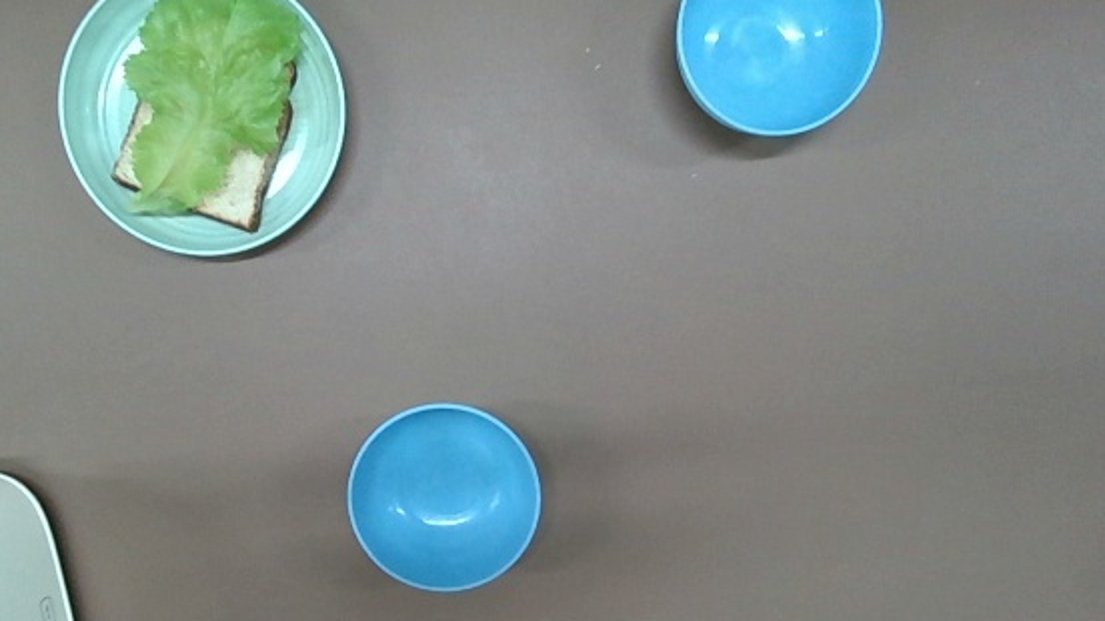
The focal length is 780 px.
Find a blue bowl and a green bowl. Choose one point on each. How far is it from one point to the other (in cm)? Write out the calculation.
Blue bowl: pixel (781, 9), depth ≈ 53.3 cm
Green bowl: pixel (97, 101), depth ≈ 54.4 cm
Difference across the image ≈ 48.3 cm
Depth difference = 54.4 - 53.3 = 1.1 cm
Total distance = √(difference across the image² + depth difference²) = √(48.3² + 1.1²) = 48.3 cm
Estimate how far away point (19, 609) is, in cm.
53.6
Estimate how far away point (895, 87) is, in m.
0.55
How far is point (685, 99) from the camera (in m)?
0.55
